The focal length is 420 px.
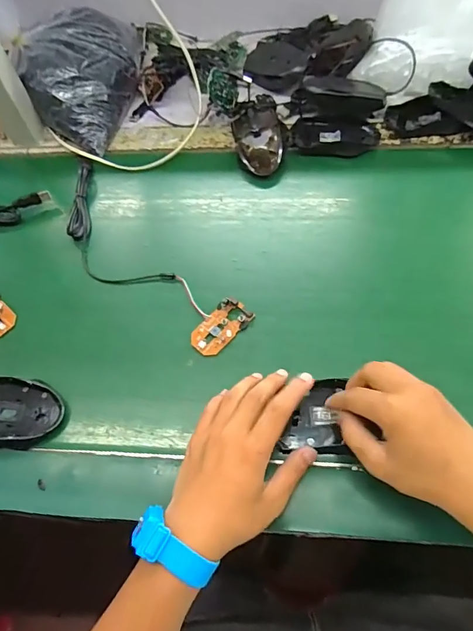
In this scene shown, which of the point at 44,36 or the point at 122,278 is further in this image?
the point at 44,36

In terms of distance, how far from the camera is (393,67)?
57.4 centimetres

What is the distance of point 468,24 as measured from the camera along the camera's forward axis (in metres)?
0.547

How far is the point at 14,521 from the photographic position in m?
1.147

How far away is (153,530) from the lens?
301mm

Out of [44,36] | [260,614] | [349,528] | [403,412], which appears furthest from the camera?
[44,36]

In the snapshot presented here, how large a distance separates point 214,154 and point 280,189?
116 mm

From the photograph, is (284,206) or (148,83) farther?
(148,83)

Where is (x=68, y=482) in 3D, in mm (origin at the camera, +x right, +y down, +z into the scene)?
(-151, 150, 374)

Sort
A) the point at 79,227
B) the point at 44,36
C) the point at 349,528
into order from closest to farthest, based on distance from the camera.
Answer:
the point at 349,528
the point at 79,227
the point at 44,36

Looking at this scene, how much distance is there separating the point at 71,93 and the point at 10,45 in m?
0.116

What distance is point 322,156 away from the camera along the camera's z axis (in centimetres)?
55.1

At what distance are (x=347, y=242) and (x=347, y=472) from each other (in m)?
0.260

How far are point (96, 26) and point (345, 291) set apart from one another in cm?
52.8

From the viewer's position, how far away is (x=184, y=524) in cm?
31.0

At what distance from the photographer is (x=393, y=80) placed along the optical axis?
0.576 meters

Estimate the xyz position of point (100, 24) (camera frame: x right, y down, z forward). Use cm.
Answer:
(-20.0, -42.8, 61.2)

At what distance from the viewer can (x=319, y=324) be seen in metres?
0.461

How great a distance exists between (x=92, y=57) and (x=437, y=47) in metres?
0.469

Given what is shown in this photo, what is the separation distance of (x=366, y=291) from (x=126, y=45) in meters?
0.519

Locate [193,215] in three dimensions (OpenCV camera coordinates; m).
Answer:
(-0.052, -0.122, 0.508)

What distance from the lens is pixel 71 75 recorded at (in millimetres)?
567

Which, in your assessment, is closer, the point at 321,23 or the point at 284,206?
the point at 284,206
